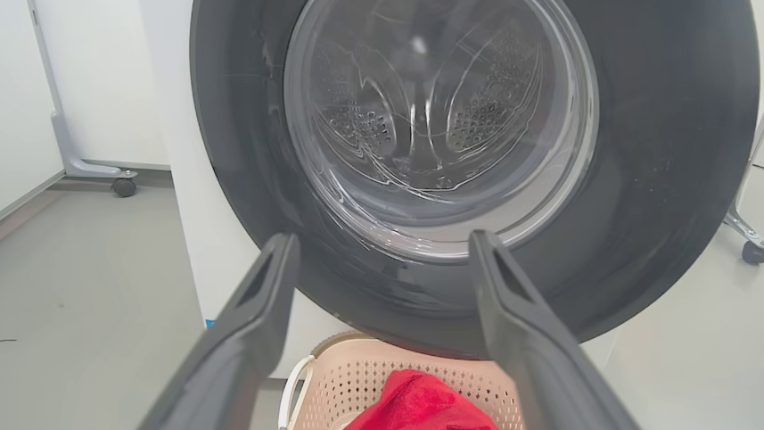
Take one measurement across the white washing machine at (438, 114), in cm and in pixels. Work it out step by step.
True size: about 52.5 cm
Endpoints: (162, 114), (754, 114)
Size in the image = 754 - 162 = 592 px
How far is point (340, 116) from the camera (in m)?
0.496
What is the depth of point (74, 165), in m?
1.065
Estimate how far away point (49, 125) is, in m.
1.007
